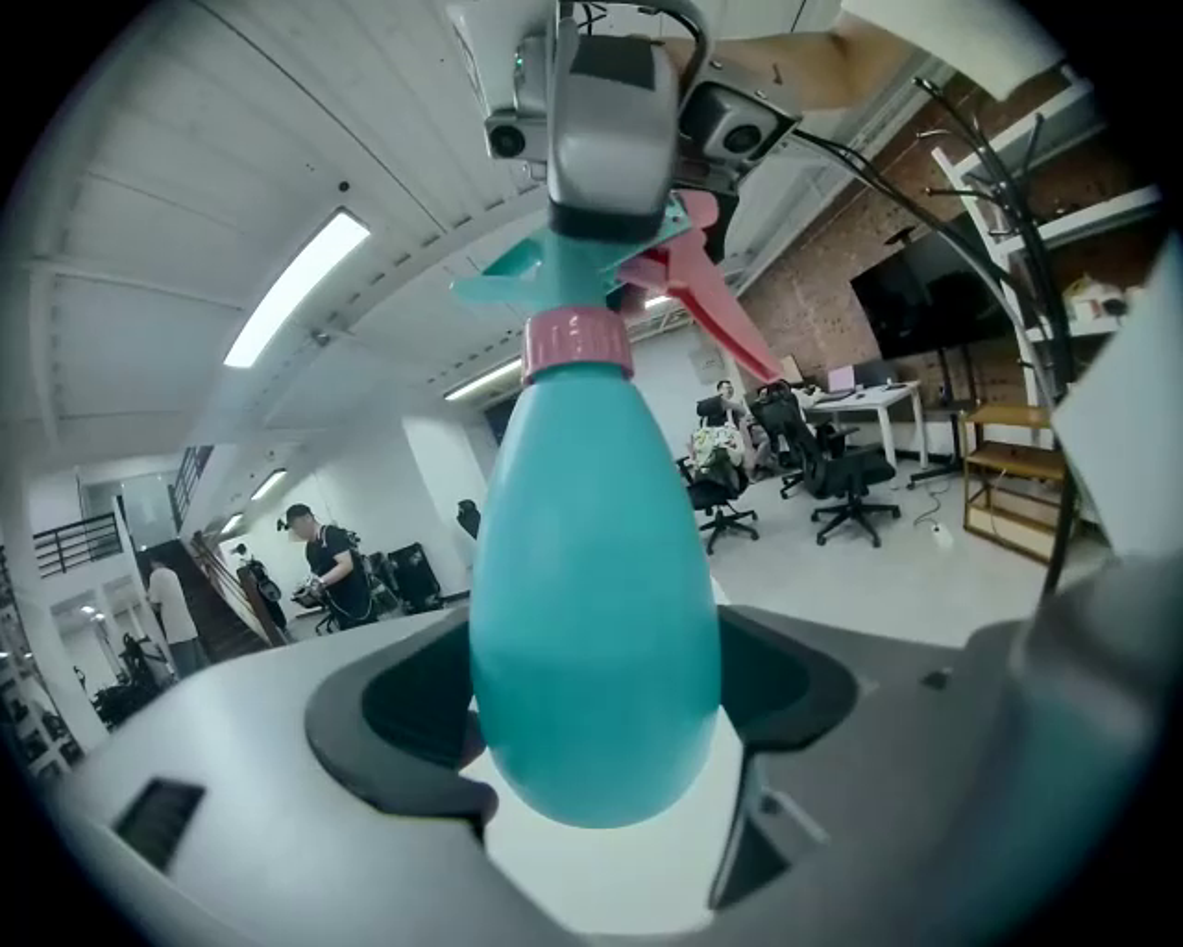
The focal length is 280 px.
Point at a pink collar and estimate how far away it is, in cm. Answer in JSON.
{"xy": [577, 344], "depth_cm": 6.8}
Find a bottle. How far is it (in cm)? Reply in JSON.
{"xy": [594, 594], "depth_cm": 5.6}
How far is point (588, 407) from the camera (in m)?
0.07
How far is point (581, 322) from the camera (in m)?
0.07
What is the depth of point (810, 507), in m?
2.33
